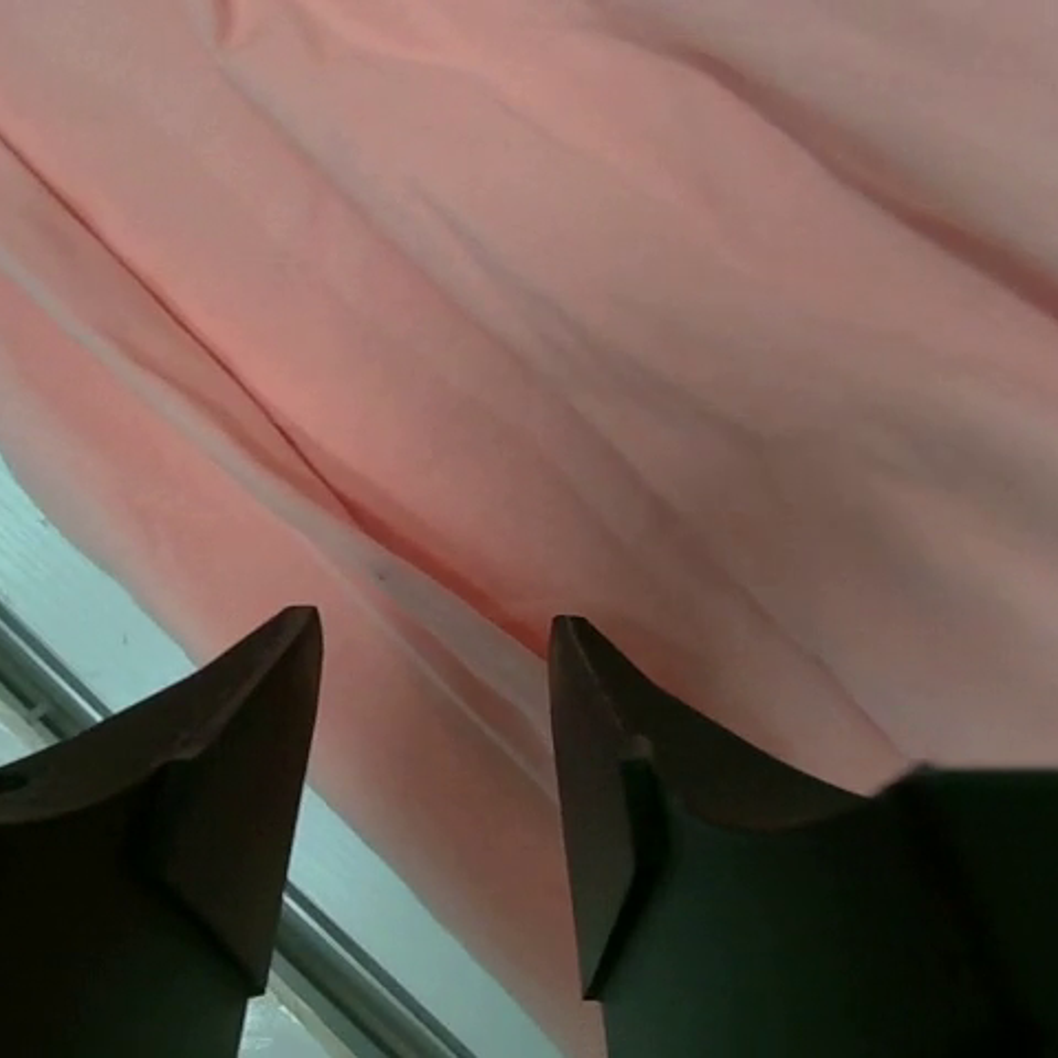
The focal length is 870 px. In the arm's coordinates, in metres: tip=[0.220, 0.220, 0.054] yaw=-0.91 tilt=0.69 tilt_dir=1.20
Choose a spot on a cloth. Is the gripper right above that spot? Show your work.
Cloth: pixel (644, 265)
Spot straight below the gripper: (517, 563)
Gap right in the image ≈ 0.024 m
Gap up in the image ≈ 0.061 m
Image right, in the arm's axes = (cos(yaw), sin(yaw)) = (cos(-0.91), sin(-0.91)) = (0.614, -0.790)
Image up, in the arm's axes = (-sin(yaw), cos(yaw)) = (0.790, 0.614)
Move = gap right · image right + gap up · image up = 0.024 · (0.614, -0.790) + 0.061 · (0.790, 0.614) = (0.063, 0.018) m
Target = tip + move = (0.220, 0.220) + (0.063, 0.018) = (0.283, 0.238) m
Distance to move = √(0.063² + 0.018²) = 0.066 m
Lined up (within 0.02 m)? 0.066 ≥ 0.02, so no
